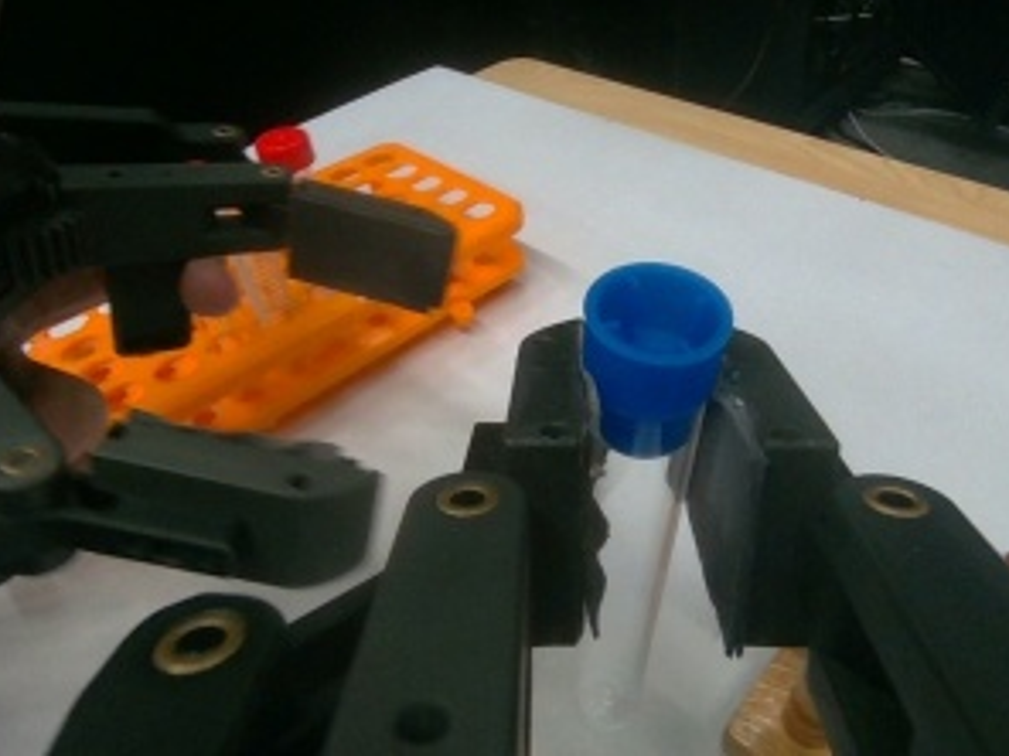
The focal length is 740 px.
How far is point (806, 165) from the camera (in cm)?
52.1
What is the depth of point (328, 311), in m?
0.320
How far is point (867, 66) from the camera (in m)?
1.914
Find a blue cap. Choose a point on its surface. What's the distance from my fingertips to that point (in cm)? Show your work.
Where the fingertips would meet: pixel (623, 389), depth ≈ 11.2 cm
Blue cap: pixel (656, 349), depth ≈ 7.4 cm
Ahead = object depth - fingertip depth = 7.4 - 11.2 = -3.8 cm
Right of the fingertips ≈ 0.0 cm
Down from the fingertips ≈ -0.6 cm
Total distance = √(ahead² + right² + down²) = √((-3.8)² + 0.0² + (-0.6)²) = 3.8 cm
